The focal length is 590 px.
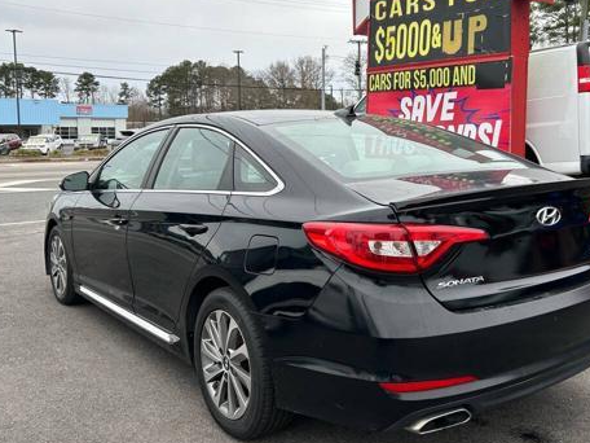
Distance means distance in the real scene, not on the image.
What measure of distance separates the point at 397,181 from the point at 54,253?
12.1 ft

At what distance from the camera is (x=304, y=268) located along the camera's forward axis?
2318 mm

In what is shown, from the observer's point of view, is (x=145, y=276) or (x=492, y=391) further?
(x=145, y=276)

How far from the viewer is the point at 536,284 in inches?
91.5

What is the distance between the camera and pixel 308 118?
3377 millimetres

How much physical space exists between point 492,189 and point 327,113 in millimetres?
1514

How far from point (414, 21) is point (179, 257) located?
17.8ft

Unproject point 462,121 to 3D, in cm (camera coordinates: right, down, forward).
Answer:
(201, -120, 692)

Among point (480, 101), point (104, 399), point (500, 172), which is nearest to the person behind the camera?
point (500, 172)

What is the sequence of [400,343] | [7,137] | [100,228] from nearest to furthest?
[400,343] < [100,228] < [7,137]

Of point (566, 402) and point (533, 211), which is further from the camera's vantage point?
point (566, 402)

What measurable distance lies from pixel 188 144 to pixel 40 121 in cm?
7280

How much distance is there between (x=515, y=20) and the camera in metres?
6.26

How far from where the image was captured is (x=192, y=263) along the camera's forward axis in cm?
297

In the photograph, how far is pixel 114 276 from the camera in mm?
3940

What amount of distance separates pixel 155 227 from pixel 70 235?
5.31 feet

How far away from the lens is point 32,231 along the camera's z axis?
8974 millimetres

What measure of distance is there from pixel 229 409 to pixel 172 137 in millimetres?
1682

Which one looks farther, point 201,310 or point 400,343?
point 201,310

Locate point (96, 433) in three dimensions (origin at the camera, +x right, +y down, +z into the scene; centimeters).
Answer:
(-96, 103, 301)

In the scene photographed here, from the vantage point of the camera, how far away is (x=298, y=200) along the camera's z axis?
251 centimetres

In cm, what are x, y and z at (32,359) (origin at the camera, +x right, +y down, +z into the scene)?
(-168, 88, 398)

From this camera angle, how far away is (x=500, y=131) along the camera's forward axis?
6.55 m
